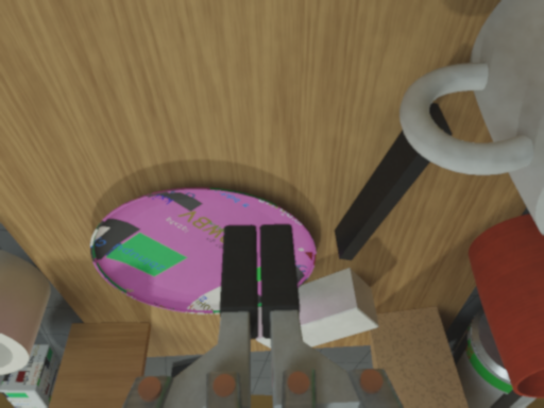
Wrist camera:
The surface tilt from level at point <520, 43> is 86°.
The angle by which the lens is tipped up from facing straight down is 50°.
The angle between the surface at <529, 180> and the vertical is 0°.
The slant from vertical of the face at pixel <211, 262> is 90°.
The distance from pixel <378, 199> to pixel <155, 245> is 14cm.
